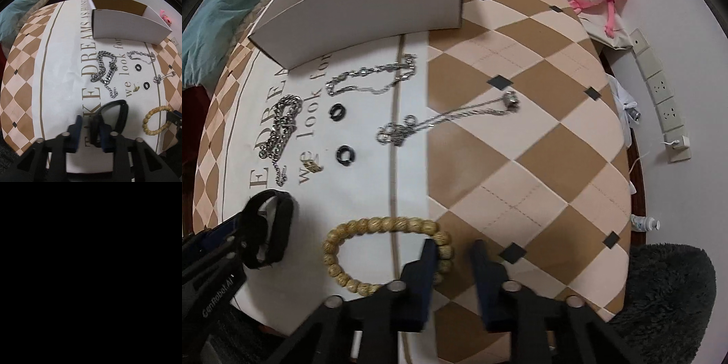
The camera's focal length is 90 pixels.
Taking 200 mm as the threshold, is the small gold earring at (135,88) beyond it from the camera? nope
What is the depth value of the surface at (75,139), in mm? 72
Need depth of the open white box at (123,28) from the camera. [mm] 120
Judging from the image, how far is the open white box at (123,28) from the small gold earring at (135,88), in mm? 116
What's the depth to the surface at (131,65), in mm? 142
